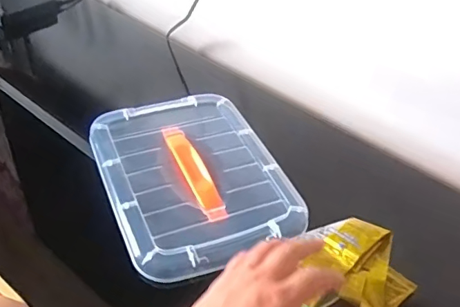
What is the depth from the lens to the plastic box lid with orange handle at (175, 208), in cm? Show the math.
Edges: (155, 103), (218, 271)
Actual size parallel to the image plane: about 21.8 cm
Apparent size = sqrt((218 - 155)^2 + (271 - 103)^2) = 179 px
Focal length: about 480 px
Distance = focal length * actual size / apparent size = 480 * 21.8 / 179 = 58.5 cm
